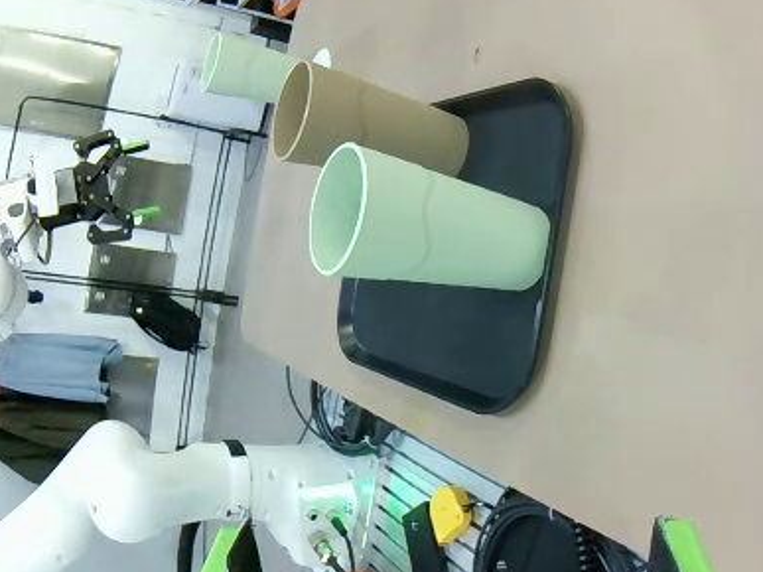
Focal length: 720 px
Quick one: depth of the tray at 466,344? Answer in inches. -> ~23.3 in
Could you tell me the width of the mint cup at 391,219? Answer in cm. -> ~7.1 cm
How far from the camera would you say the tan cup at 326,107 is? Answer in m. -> ~0.531 m
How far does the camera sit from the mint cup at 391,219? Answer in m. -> ~0.429 m
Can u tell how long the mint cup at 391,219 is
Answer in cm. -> ~16.9 cm
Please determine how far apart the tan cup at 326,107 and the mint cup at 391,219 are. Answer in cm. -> ~16.0 cm
